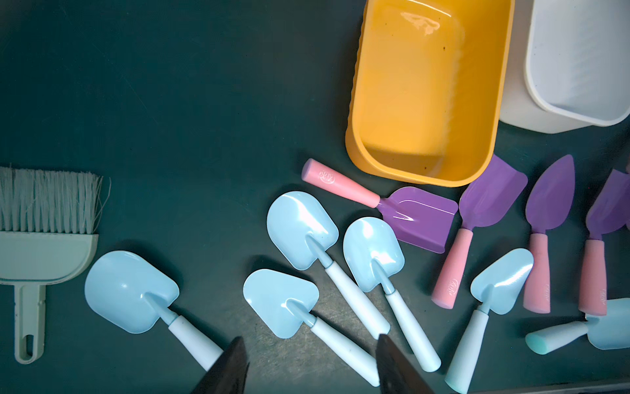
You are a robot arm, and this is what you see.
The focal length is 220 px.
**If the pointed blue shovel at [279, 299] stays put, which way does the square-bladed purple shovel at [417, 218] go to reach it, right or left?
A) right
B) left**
B)

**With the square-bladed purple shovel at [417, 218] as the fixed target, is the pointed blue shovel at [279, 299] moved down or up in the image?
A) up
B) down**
A)

